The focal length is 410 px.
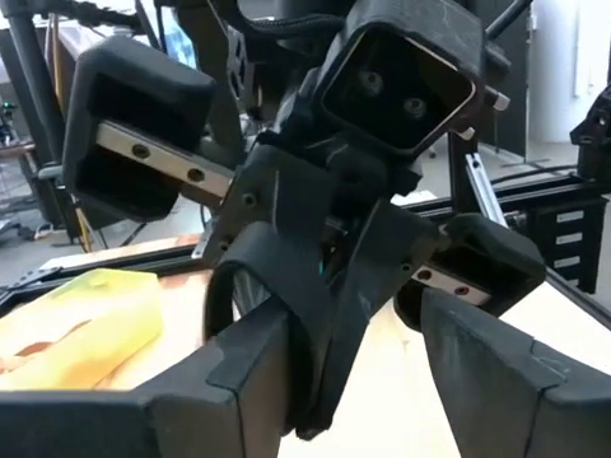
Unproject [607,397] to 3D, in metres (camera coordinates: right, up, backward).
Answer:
(0.036, -0.020, -0.046)

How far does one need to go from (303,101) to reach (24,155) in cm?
531.9

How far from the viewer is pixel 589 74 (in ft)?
12.316

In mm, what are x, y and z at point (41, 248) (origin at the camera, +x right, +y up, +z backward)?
(-2356, -177, -3754)

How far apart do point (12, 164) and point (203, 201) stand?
568.4 cm

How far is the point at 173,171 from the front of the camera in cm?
14.8

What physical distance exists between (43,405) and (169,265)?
2.127 ft

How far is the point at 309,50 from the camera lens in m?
0.196

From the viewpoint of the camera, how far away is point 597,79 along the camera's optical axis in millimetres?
3715

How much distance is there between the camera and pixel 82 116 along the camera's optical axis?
135 millimetres

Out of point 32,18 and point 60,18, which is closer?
point 32,18

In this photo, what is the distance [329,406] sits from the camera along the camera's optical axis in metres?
0.102

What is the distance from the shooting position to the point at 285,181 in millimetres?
132

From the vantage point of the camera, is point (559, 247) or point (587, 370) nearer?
point (587, 370)

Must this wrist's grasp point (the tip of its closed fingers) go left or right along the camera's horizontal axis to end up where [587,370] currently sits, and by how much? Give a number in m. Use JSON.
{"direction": "right", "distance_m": 0.029}

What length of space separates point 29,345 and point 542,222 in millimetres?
748

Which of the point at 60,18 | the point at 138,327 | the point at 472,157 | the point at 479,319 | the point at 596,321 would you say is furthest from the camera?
the point at 60,18

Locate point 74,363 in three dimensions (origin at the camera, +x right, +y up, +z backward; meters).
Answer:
(-0.228, -0.133, -0.413)

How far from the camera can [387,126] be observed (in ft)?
0.493

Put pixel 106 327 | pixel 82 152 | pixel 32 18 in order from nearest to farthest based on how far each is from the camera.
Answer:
pixel 82 152 < pixel 106 327 < pixel 32 18

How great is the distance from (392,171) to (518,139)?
4.602 meters

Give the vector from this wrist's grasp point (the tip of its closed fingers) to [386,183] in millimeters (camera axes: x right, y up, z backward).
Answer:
(16, 37, -47)

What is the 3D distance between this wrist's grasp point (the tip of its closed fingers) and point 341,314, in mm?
13

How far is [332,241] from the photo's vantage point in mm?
160

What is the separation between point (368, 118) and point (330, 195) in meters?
0.035

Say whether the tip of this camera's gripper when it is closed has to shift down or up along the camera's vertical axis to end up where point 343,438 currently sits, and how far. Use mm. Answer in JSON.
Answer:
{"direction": "down", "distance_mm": 141}

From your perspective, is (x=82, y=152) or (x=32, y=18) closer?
(x=82, y=152)
